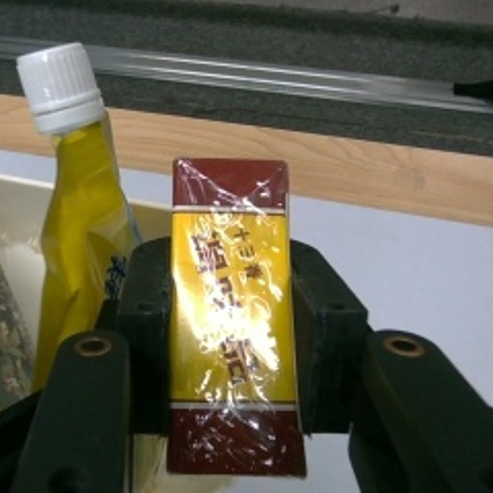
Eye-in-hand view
Measured across, the white cap comes to 19 mm.
In the comparison between the yellow-and-maroon packet and the white cap, the closer to the camera is the yellow-and-maroon packet.
